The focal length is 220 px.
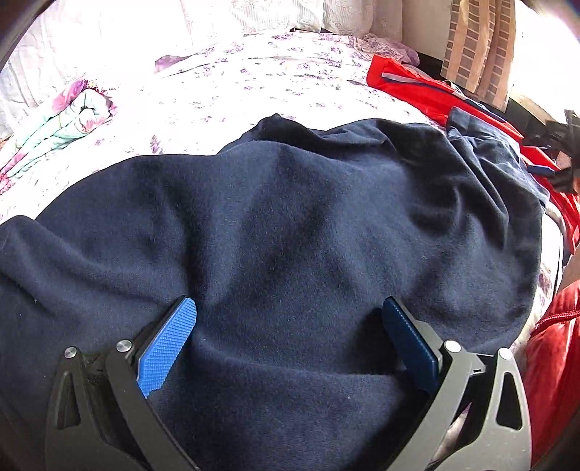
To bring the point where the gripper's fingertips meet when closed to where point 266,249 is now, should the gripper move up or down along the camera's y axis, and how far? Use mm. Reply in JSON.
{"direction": "up", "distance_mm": 29}

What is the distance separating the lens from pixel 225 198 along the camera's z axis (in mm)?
113

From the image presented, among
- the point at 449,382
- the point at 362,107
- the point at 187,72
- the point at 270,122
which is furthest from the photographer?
the point at 187,72

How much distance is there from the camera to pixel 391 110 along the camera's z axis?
32.3cm

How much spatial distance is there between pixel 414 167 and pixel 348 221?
92mm

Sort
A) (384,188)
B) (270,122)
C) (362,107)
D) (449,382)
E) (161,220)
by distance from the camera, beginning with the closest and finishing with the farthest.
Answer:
(449,382)
(161,220)
(384,188)
(270,122)
(362,107)

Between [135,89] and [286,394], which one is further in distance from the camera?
[135,89]

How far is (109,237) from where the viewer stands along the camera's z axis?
9.1 cm

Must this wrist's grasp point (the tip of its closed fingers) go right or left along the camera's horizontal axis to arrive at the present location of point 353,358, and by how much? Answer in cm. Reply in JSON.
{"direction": "right", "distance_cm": 3.0}

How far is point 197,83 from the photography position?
1.294ft

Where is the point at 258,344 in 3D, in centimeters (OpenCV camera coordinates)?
(-1.3, 4.7, 8.9)

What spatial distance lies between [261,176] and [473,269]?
0.149 metres

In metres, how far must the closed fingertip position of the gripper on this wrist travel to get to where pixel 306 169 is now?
0.078

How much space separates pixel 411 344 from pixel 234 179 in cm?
11.9

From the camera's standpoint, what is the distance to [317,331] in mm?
93

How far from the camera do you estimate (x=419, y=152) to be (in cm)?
15.2

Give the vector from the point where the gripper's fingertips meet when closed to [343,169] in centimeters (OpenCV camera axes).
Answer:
(3.6, -7.9, 0.6)

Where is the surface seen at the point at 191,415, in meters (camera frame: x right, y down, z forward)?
(-0.040, 0.073, 0.064)

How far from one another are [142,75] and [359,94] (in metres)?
0.516

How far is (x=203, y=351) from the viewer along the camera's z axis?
84 mm

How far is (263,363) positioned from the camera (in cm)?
8.5

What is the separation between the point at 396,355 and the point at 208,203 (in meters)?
0.121

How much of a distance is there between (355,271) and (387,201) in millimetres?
59

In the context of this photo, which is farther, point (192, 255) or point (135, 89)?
point (135, 89)

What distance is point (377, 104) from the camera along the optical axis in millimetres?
335

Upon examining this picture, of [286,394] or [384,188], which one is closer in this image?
[286,394]

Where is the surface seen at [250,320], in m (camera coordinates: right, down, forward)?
(-0.017, 0.037, 0.095)
